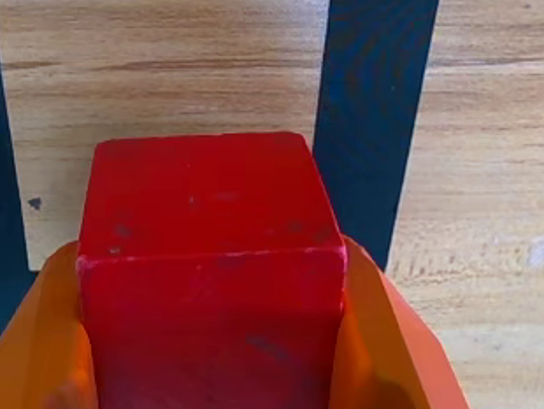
(1) What's the as-the-crow-flies distance from the red cube located at <206, 257> to the point at <420, 334>?
Solution: 3.6 cm
(2) What's the spatial distance between the point at <164, 295> and the point at <479, 178>?
Solution: 7.9 cm
(3) Which object lies further away from the lens, the point at <183, 188> or the point at <479, 178>?
Solution: The point at <479, 178>
(4) quick q: the point at <164, 295> farther from cam than the point at <160, 74>? Yes or no?
Solution: No
(5) Find the distance between the red cube located at <206, 257> and the camera.
Solution: 10.5 cm
(6) What's the distance from my viewpoint to the point at <121, 392>?
Solution: 11.5 cm
